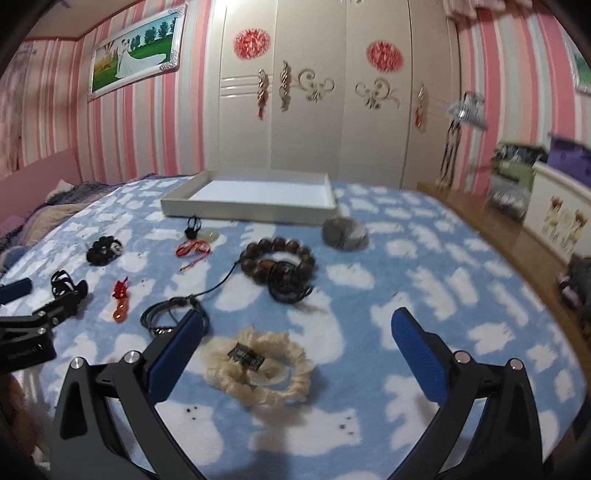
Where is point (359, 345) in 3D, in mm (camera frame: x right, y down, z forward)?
(56, 91, 181)

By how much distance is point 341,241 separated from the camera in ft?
1.029

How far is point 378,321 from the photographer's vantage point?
20.5 cm

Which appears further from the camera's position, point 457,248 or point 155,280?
point 457,248

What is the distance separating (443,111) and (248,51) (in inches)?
47.98

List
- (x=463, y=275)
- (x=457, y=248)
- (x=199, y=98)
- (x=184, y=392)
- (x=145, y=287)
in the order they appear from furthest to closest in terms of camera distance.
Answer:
1. (x=199, y=98)
2. (x=457, y=248)
3. (x=463, y=275)
4. (x=145, y=287)
5. (x=184, y=392)

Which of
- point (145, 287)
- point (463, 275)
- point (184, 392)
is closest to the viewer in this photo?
point (184, 392)

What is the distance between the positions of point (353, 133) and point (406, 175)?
0.418 m

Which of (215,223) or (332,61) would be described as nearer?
(215,223)

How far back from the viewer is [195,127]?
1.658 m

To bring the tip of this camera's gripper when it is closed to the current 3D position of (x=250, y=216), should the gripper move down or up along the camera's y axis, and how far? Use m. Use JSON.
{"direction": "up", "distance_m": 0.080}

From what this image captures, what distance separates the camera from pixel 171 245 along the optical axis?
302mm

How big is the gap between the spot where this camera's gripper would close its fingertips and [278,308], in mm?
95

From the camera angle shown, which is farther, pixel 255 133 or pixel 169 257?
pixel 255 133

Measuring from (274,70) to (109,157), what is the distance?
2056mm

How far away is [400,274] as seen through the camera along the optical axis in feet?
0.893

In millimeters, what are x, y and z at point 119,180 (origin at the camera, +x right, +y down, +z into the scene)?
(-1915, -680, 1855)

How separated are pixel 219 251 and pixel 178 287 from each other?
0.274 feet

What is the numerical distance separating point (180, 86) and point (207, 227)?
76.64 inches

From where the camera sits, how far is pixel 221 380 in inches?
4.90

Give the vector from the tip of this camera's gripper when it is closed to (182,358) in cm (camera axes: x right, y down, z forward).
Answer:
(-4.8, 1.2, -5.2)

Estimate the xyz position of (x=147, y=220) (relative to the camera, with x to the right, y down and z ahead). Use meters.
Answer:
(-0.286, -0.041, 0.369)

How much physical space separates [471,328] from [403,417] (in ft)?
0.463

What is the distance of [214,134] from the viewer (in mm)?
1172

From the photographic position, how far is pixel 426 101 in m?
0.998

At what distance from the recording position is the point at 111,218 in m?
0.372

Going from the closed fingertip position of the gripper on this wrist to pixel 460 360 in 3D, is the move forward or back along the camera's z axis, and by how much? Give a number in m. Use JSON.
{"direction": "back", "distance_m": 0.072}
